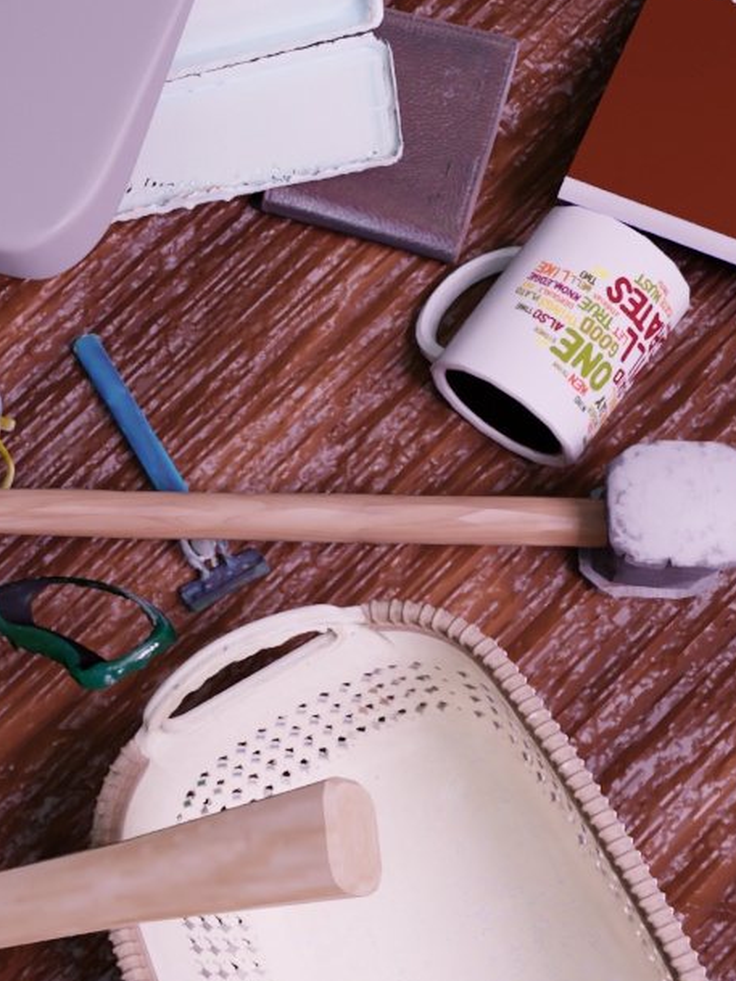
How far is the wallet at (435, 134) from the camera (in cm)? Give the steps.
Opposite edges: (417, 15), (357, 238)
Physical size ≈ 11.1 cm
Apparent size = √((417 − 357)² + (238 − 15)²) = 231 px
Focal length ≈ 1480 px
Depth = focal length × physical size ÷ apparent size = 1480 × 11.1 ÷ 231 = 71.1 cm
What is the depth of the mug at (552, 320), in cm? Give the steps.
Opposite edges: (625, 224), (473, 426)
Physical size ≈ 11.4 cm
Apparent size = √((625 − 473)² + (426 − 224)²) = 253 px
Depth = focal length × physical size ÷ apparent size = 1480 × 11.4 ÷ 253 = 66.7 cm
